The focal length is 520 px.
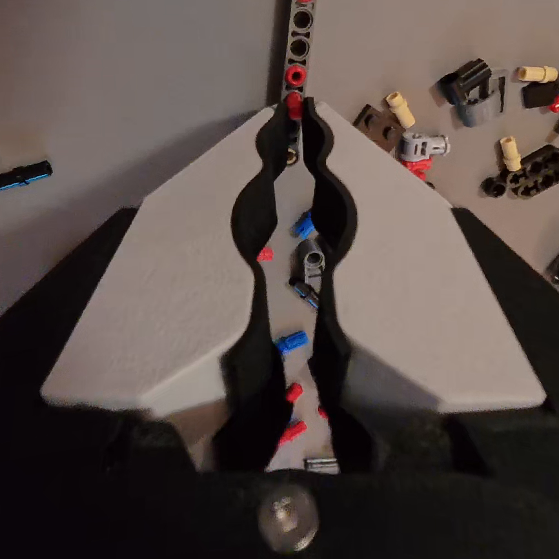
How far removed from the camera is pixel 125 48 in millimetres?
138

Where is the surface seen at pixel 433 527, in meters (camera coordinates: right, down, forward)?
(0.015, 0.022, 0.055)

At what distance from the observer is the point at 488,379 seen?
70mm

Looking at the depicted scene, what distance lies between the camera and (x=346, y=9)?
141mm

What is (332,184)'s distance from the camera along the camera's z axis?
0.325 ft

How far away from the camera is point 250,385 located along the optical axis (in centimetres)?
8.4

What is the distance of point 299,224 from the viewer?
0.586 ft

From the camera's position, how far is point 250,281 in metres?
0.08

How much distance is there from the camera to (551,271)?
8.60 inches

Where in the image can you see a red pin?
[295, 105]
